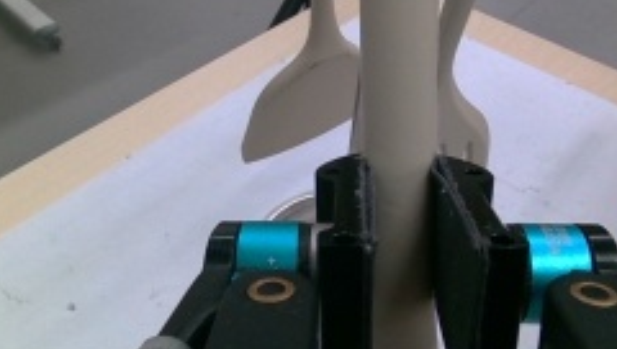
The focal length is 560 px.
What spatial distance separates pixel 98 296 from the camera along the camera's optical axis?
1.317 ft

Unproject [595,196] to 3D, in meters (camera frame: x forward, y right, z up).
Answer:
(0.487, 0.259, -0.020)

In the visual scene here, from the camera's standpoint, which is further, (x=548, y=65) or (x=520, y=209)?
(x=548, y=65)

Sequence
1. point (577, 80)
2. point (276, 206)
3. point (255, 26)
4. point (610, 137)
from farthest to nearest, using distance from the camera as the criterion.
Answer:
point (255, 26) → point (577, 80) → point (610, 137) → point (276, 206)

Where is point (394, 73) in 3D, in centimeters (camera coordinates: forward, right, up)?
(8.9, 1.4, 1.6)

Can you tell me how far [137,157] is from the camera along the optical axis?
496 mm

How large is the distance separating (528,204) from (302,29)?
34.8 cm

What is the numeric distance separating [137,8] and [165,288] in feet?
5.522

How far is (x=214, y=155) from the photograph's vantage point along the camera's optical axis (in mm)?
503

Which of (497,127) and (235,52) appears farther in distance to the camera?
(235,52)

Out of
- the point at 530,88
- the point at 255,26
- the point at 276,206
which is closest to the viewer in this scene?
the point at 276,206

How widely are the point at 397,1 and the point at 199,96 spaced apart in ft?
1.656

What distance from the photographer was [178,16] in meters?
1.876

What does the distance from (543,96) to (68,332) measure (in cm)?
50.1

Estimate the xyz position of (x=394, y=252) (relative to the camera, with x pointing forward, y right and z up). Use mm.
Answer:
(92, 14, -13)

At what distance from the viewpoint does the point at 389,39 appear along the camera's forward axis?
9.0 cm

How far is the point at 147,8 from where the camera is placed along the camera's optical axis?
1.899 meters

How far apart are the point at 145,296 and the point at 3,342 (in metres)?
0.091

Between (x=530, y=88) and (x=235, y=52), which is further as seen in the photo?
(x=235, y=52)

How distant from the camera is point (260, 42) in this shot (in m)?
0.657

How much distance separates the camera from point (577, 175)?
505 mm

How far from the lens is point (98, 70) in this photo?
65.10 inches

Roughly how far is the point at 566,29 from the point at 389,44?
2101 mm
